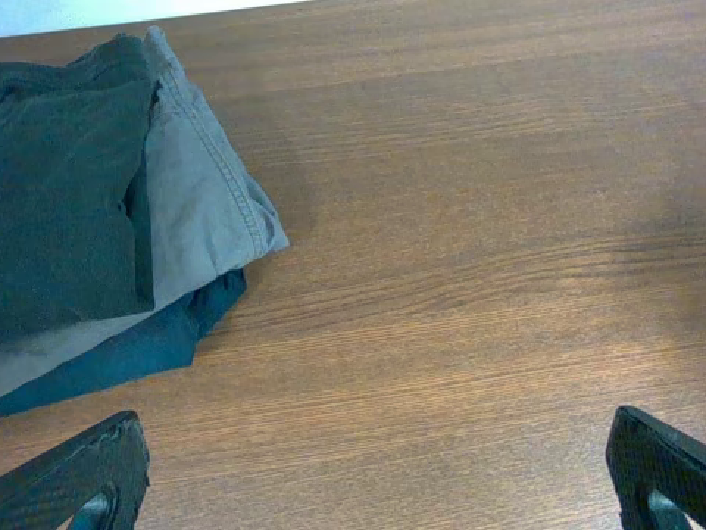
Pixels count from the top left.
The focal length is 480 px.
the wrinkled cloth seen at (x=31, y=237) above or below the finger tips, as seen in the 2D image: above
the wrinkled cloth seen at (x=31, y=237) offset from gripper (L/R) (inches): left: 8
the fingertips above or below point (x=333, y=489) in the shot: above
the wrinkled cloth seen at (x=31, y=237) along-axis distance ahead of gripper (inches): 8
